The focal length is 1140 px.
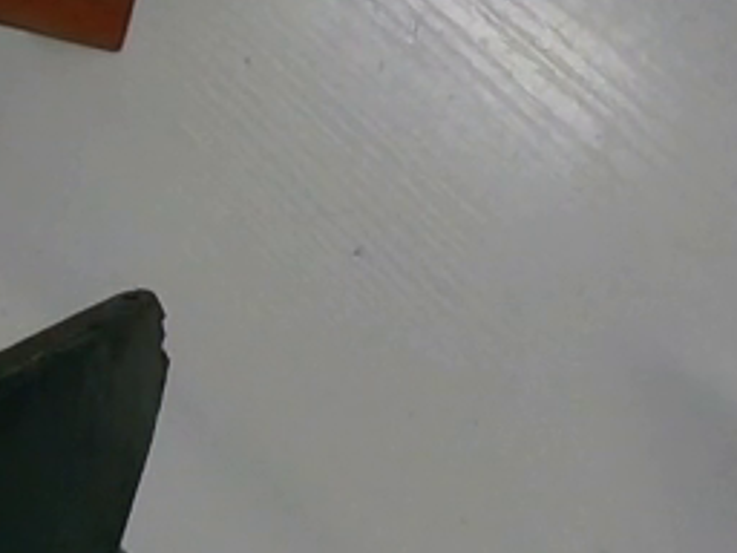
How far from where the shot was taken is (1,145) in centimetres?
36.3

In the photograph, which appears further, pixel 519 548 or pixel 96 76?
pixel 96 76

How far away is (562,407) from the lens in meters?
0.28

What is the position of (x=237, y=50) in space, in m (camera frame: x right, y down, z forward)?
(-0.035, -0.061, 0.308)

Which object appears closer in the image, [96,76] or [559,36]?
[559,36]

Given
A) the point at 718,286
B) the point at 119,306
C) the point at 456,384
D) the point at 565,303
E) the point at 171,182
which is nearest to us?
the point at 119,306

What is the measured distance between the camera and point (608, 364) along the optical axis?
27.1 cm

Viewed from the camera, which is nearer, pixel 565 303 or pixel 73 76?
pixel 565 303

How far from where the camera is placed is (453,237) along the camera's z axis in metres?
0.29

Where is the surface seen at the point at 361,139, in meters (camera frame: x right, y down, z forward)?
(-0.001, -0.035, 0.294)

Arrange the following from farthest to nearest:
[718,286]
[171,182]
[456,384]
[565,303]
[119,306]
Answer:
[171,182]
[456,384]
[565,303]
[718,286]
[119,306]

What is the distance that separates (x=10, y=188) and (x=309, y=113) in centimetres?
11.5

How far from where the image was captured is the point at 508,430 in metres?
0.29

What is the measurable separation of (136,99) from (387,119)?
0.270 ft

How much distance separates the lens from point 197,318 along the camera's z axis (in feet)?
1.11

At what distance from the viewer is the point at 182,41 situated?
1.041ft

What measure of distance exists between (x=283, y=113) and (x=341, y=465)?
0.10 m

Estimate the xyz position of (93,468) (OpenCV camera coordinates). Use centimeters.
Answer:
(-3.0, 2.1, 13.4)

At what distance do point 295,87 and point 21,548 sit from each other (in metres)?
0.20

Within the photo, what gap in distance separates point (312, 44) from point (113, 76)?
0.07 m

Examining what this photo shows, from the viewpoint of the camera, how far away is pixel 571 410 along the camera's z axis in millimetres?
280

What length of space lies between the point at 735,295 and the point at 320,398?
4.78 inches

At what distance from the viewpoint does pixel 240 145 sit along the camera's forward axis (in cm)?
31.5
